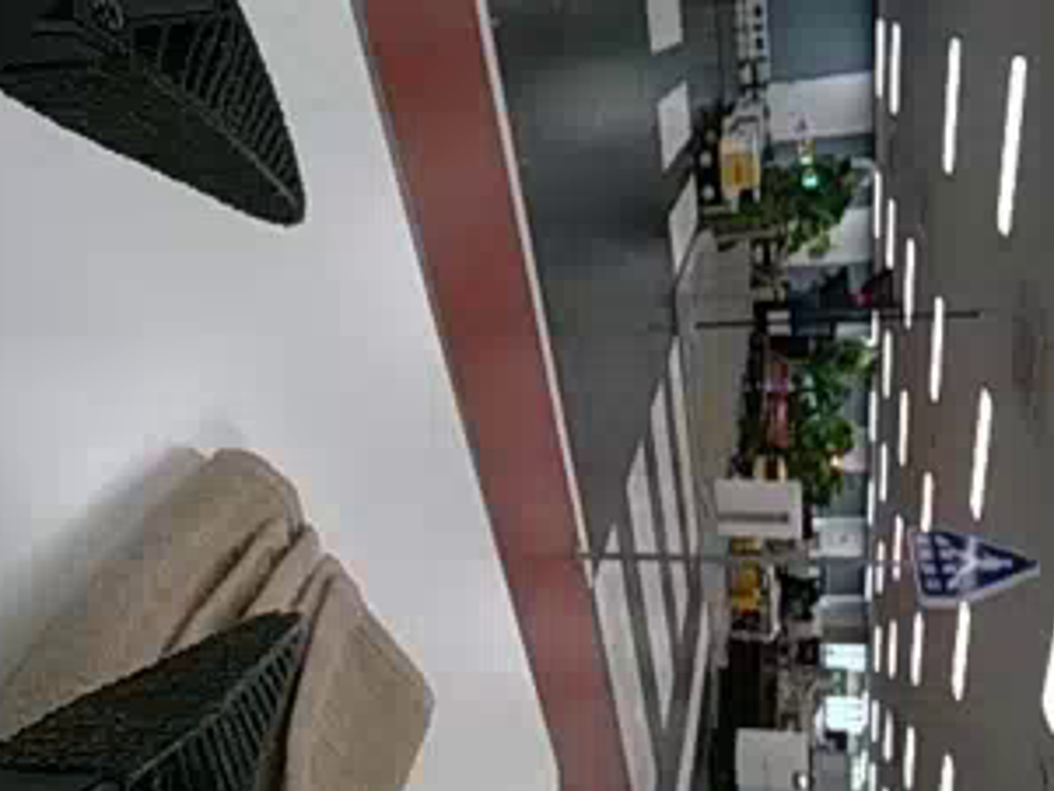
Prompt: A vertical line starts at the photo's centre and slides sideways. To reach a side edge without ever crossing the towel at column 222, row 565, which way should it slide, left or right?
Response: right

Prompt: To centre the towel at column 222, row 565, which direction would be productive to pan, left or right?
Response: left

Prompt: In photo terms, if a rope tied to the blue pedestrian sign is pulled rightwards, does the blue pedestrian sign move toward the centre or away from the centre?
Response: away from the centre

